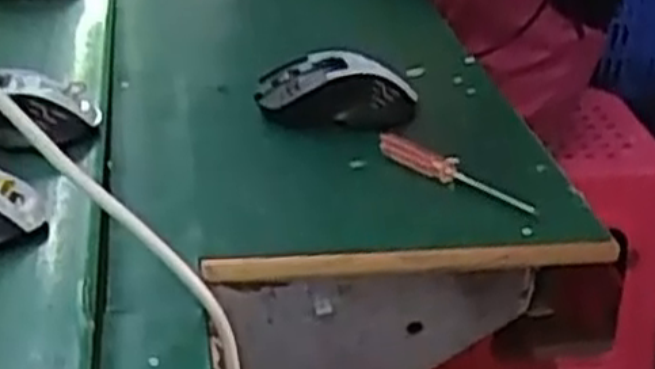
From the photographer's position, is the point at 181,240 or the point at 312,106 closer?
the point at 181,240

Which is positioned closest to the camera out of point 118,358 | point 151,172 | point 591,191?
point 118,358

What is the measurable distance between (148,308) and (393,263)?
0.152m

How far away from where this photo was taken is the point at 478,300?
0.622 m

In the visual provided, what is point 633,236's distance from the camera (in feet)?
4.639

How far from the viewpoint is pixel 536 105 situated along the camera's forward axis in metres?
1.235

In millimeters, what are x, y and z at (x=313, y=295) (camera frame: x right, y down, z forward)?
(-8, 66, 600)

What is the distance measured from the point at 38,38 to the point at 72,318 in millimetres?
572

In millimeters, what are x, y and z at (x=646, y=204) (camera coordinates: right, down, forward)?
(443, 27, 1406)

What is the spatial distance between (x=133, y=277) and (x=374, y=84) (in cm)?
27.4

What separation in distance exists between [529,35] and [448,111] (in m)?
0.408

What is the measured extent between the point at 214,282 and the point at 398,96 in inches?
9.72

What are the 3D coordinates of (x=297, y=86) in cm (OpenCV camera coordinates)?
(-2.1, -7.0, 73.8)

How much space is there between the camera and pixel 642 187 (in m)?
1.393

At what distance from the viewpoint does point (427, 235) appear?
0.600 m

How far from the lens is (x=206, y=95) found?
77.7cm

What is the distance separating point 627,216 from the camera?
4.585 ft

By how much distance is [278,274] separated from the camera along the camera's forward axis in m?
0.586

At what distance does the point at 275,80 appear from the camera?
2.448ft

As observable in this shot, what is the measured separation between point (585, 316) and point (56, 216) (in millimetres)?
1007

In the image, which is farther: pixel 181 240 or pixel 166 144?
pixel 166 144

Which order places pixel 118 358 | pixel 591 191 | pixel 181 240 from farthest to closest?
pixel 591 191 → pixel 181 240 → pixel 118 358

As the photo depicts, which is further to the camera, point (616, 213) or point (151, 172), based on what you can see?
point (616, 213)
